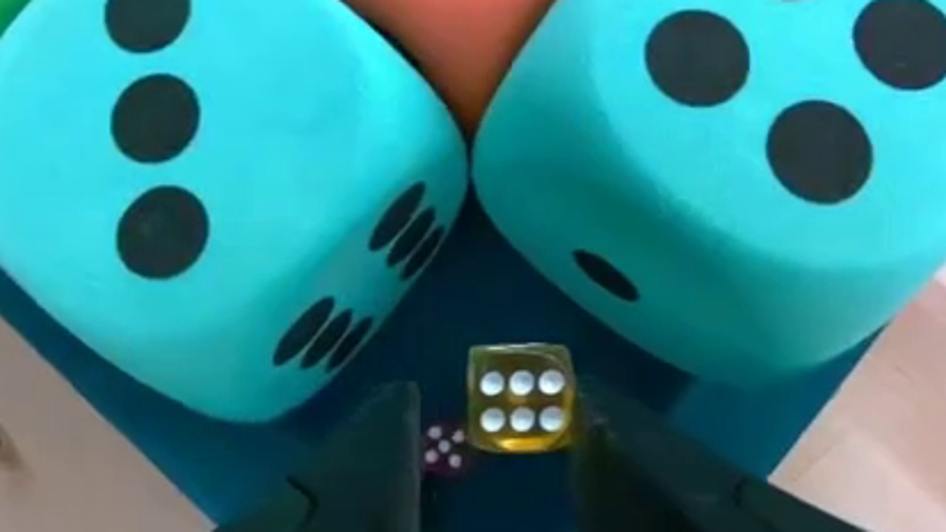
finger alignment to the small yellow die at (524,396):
2 millimeters right, 6 millimeters up
